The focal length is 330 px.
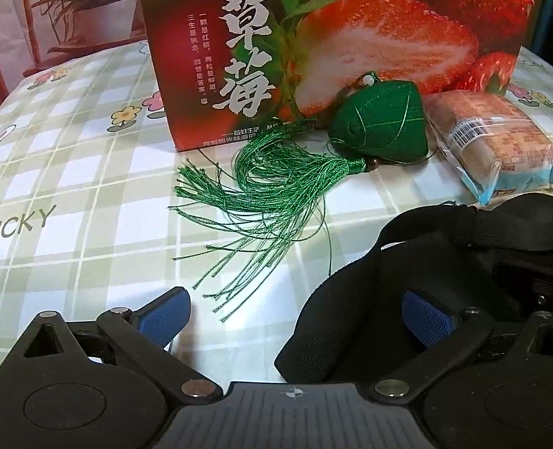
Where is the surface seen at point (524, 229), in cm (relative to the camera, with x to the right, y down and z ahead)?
(14.5, 0.4, 15.3)

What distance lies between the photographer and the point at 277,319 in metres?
0.15

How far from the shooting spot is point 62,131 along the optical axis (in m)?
0.27

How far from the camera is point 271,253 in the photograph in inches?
6.93

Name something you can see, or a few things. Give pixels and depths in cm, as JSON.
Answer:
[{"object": "strawberry box", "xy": [337, 35], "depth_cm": 18.3}, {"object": "green tasselled sachet", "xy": [383, 125], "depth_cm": 18.4}]

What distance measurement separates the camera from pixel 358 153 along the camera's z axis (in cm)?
20.7

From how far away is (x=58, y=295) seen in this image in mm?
160

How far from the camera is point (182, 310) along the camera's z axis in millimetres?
137

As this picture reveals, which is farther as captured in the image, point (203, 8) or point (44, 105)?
point (44, 105)

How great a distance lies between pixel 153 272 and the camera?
0.17 m

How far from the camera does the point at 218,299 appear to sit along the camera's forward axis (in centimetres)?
16.0

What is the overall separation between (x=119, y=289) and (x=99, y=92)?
0.27 meters

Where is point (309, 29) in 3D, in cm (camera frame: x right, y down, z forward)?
(1.9, -12.0, 17.7)

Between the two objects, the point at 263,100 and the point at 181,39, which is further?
the point at 263,100

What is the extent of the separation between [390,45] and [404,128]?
63 mm

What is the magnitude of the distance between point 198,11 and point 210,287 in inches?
6.04

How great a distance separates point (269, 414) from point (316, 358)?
0.236 ft

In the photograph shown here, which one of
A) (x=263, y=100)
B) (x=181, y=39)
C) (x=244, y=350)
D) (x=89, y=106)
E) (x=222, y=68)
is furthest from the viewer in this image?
(x=89, y=106)
